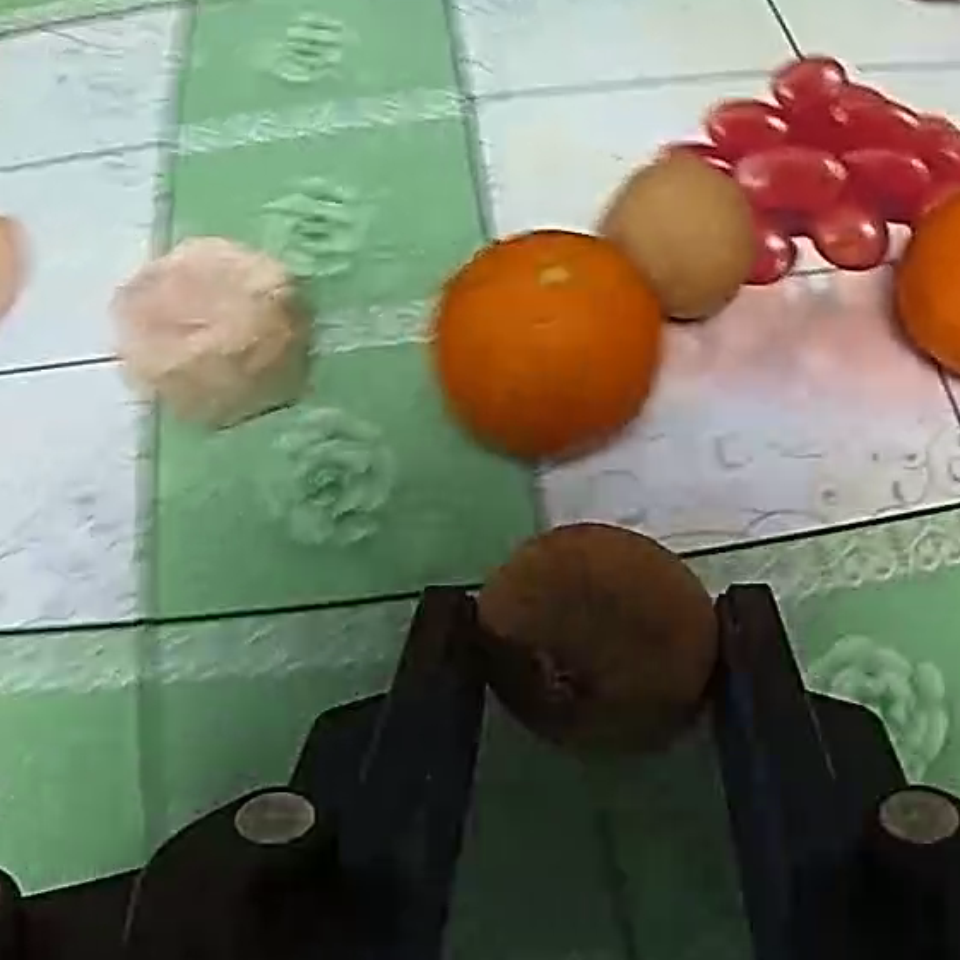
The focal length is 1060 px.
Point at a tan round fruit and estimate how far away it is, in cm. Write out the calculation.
Pixel: (680, 238)
Opposite edges: (637, 168), (738, 293)
Size in pixels = √((738 - 637)² + (293 - 168)²) = 161 px
Actual size ≈ 2.4 cm
Depth = focal length × actual size / size in pixels = 1060 × 2.4 / 161 = 15.8 cm
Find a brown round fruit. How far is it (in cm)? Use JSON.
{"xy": [596, 651], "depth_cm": 10.4}
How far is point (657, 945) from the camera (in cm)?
11.4
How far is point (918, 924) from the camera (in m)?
0.07
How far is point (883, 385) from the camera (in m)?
0.16
